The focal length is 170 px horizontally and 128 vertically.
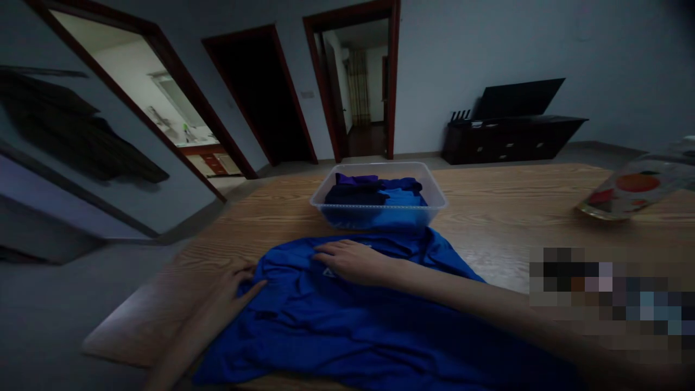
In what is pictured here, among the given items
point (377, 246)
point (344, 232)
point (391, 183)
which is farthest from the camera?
point (391, 183)

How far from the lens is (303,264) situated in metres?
0.361

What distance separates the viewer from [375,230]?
432 mm

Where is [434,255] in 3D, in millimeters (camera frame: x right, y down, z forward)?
(191, 170, 351)

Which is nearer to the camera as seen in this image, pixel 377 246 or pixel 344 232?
pixel 377 246

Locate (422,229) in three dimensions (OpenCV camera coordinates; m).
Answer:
(0.186, 0.112, 0.396)

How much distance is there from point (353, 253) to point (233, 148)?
2924 mm

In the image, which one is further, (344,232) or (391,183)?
(391,183)

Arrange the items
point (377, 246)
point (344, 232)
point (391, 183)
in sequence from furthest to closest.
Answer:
point (391, 183) → point (344, 232) → point (377, 246)

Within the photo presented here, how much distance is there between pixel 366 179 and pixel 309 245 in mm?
318

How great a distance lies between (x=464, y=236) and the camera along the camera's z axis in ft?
1.314

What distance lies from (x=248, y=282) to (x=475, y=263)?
0.477m

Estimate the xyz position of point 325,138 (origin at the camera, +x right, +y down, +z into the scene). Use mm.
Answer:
(-273, -1126, 2553)

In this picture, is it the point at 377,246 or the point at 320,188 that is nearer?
the point at 377,246

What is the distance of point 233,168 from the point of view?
2959 millimetres

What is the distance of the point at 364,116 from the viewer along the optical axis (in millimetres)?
6175

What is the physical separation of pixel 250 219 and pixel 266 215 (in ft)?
0.173

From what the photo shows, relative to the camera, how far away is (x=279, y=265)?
14.33 inches

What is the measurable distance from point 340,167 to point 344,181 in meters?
0.104

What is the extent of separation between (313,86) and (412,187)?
7.882 ft

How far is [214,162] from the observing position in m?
2.971

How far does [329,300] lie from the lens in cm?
30.2

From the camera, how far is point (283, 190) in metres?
0.753
